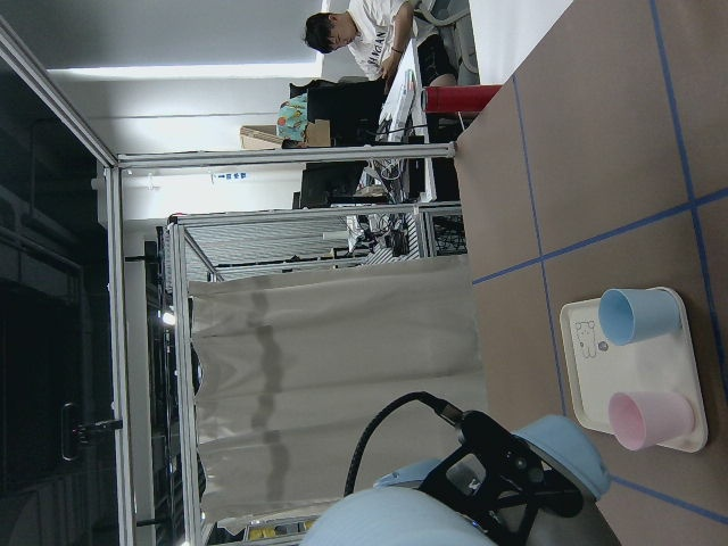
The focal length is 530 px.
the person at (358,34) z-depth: 2.9 metres
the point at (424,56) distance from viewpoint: 2.7 metres
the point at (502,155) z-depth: 1.2 metres
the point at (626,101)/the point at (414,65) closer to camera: the point at (626,101)
